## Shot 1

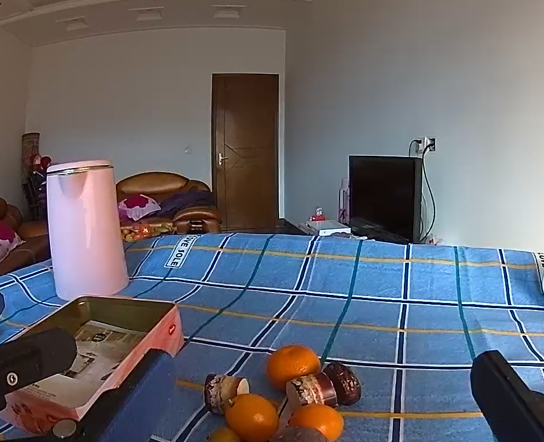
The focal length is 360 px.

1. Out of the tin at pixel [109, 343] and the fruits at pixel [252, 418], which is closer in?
The fruits
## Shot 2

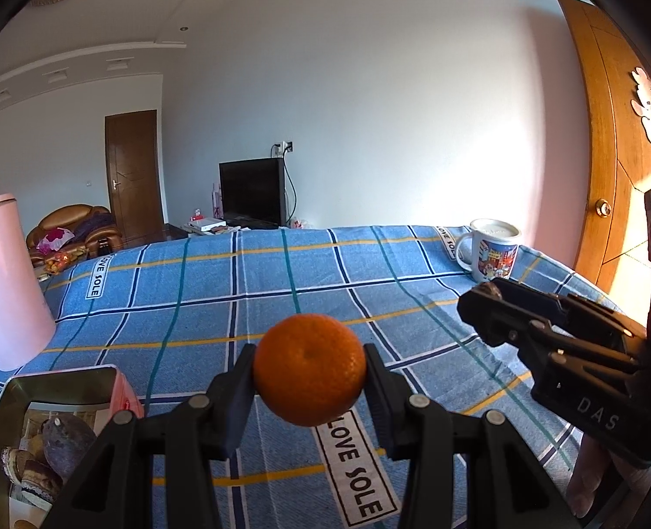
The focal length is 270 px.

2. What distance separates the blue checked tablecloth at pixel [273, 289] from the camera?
13.6 inches
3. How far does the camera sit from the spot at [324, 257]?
15.8 inches
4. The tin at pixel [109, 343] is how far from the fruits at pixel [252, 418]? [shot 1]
9.2 inches
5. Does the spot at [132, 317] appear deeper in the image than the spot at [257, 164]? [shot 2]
No
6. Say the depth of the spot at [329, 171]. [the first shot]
124.9 inches
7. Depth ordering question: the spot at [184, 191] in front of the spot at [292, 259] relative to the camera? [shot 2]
No
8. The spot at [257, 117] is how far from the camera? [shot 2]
69.5 inches
